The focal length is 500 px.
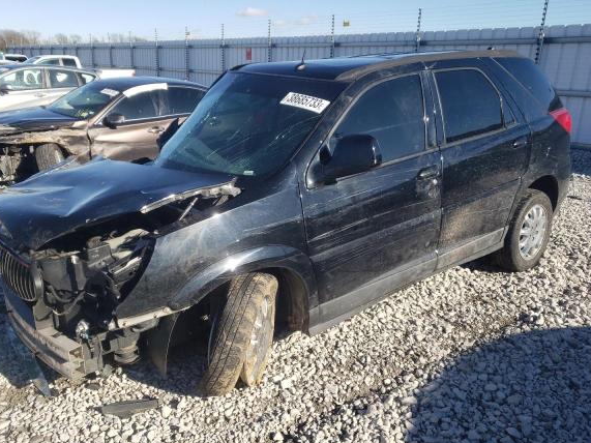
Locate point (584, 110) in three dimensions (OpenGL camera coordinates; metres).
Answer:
(6.07, 2.34, -10.74)

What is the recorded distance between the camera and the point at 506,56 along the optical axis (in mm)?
4741

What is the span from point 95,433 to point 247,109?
234 centimetres

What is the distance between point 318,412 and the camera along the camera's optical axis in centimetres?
297

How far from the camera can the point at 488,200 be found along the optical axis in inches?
166

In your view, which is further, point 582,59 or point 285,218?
point 582,59

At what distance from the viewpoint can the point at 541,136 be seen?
4620mm

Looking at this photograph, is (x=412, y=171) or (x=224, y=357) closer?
(x=224, y=357)

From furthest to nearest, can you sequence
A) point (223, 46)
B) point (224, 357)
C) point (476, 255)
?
1. point (223, 46)
2. point (476, 255)
3. point (224, 357)

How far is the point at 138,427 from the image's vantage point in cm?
283

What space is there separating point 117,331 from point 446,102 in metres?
2.89

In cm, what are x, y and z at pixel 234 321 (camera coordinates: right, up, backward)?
(-36, -58, -291)

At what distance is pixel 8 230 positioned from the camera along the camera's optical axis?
2778 millimetres

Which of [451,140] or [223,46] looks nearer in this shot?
[451,140]

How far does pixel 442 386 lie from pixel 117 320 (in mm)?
2024

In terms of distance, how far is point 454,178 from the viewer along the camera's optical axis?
3.87m

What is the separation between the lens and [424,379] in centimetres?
326

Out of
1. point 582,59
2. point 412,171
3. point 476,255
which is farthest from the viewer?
point 582,59

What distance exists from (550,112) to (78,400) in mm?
4660

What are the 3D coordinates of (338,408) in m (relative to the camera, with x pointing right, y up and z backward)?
(0.26, -1.12, -3.00)

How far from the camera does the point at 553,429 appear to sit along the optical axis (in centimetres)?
282

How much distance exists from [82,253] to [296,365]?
1593mm

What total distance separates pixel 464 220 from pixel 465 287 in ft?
2.81
